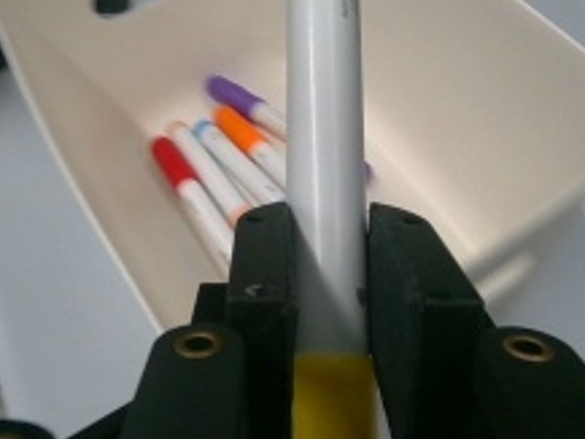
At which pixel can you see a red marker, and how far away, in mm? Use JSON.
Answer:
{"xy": [187, 192], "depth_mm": 349}

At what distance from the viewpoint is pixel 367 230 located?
10.0 centimetres

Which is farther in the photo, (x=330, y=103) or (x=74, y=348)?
(x=74, y=348)

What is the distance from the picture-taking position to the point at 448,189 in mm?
345

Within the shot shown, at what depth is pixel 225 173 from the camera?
36.2cm

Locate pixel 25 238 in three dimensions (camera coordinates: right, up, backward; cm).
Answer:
(-17.2, -1.2, -37.1)

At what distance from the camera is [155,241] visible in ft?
1.106

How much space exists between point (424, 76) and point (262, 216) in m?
0.252

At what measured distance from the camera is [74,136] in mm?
301

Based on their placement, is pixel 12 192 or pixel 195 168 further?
pixel 12 192

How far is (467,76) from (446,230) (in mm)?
92

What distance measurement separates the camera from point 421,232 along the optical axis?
8.9 cm

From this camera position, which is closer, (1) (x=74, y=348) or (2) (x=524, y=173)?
(2) (x=524, y=173)

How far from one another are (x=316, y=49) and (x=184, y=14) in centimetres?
27.2

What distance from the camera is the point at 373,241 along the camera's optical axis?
9.6 cm

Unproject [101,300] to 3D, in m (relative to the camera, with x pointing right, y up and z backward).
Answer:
(-0.114, -0.048, -0.344)

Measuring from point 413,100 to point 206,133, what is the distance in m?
0.132

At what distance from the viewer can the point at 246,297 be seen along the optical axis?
0.236 feet
